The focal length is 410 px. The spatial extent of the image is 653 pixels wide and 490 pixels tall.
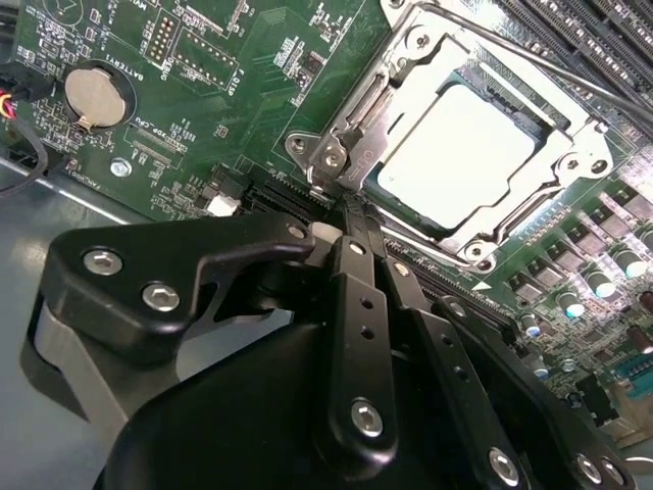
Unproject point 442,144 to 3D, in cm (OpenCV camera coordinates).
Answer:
(3.9, -3.3, 13.5)

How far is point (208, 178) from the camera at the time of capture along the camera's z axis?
0.513ft

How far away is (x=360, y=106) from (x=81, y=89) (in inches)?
3.66

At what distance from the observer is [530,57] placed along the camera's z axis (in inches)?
4.91

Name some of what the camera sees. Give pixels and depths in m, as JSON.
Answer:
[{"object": "coin battery", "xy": [97, 97], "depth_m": 0.134}, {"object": "cpu cover", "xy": [352, 134], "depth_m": 0.138}]

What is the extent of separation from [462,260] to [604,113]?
7.2cm

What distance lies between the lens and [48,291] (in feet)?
0.221

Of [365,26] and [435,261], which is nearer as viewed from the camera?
[365,26]

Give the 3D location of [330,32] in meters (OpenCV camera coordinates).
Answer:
(0.002, -0.066, 0.125)

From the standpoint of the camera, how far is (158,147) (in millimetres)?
150

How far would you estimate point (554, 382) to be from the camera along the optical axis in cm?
21.6

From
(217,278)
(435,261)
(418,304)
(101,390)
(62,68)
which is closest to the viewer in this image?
(101,390)

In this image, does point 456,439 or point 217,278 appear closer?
point 456,439

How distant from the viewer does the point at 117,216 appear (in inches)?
6.38

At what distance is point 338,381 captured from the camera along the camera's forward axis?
67 mm

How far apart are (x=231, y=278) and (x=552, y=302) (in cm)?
15.5

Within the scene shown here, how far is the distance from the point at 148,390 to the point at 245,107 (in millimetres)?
103

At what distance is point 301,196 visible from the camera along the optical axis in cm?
15.8
